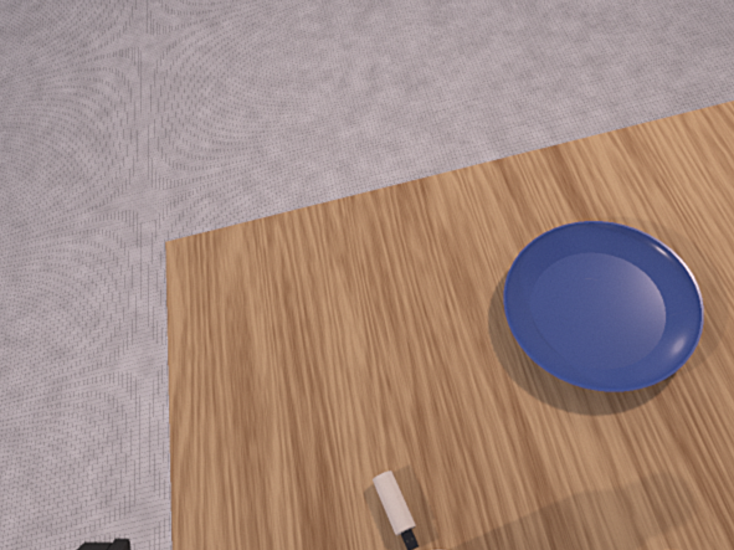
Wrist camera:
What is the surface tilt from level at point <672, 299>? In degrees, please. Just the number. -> 27
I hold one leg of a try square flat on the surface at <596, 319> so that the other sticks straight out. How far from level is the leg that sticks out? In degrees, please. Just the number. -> 90
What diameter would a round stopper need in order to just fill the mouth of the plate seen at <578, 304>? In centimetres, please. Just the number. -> 14
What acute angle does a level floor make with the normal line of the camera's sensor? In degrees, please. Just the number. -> 60
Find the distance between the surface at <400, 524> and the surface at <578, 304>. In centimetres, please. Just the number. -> 21
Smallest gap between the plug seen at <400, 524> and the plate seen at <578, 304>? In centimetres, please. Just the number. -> 13
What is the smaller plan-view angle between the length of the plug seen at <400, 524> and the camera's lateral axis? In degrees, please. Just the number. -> 67
